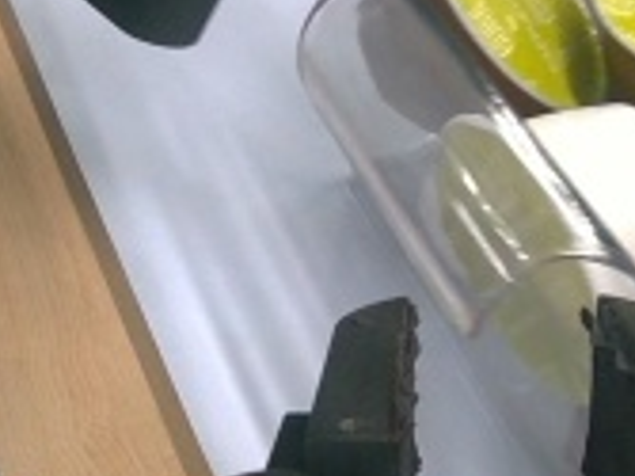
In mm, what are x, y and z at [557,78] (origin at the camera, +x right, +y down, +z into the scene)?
(46, -31, 158)

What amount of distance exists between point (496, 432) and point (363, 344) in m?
0.108

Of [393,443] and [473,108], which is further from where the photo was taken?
[473,108]

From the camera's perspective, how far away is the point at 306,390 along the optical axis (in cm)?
20.1

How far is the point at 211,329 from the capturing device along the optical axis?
0.214 metres

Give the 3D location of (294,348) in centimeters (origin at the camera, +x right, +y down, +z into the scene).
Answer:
(-0.5, 2.8, 20.8)

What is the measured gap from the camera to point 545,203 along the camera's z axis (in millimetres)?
104

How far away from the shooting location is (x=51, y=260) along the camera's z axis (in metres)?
0.257

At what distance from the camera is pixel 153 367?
22.0cm

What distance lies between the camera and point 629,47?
14.5 cm

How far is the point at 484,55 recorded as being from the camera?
14.8cm

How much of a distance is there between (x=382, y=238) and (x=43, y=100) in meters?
0.130

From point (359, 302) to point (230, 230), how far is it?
4.3cm

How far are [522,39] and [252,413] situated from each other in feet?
0.344

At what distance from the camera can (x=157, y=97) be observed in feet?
0.867

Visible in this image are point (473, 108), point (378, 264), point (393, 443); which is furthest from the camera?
point (378, 264)

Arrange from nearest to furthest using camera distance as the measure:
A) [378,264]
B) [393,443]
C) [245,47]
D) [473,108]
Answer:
1. [393,443]
2. [473,108]
3. [378,264]
4. [245,47]

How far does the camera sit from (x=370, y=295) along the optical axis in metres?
0.215

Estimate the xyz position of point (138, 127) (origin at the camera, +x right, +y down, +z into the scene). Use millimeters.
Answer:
(-51, -32, 258)

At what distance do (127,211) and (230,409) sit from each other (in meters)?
0.069

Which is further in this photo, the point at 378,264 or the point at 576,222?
the point at 378,264

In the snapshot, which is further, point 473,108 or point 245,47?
point 245,47

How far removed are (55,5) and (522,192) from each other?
0.220 metres
